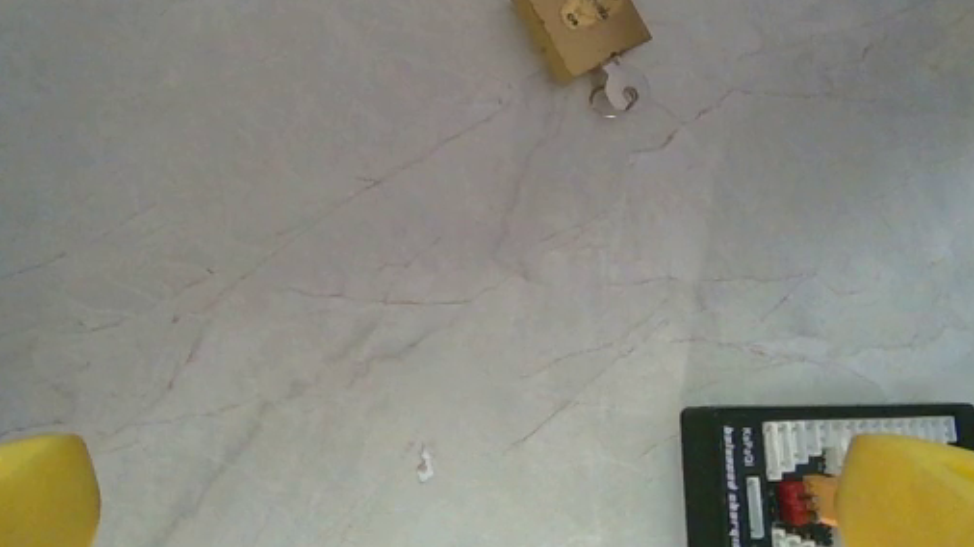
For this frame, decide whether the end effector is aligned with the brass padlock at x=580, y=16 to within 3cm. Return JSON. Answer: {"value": false}
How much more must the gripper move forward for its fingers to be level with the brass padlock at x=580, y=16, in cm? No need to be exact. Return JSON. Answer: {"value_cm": 21}
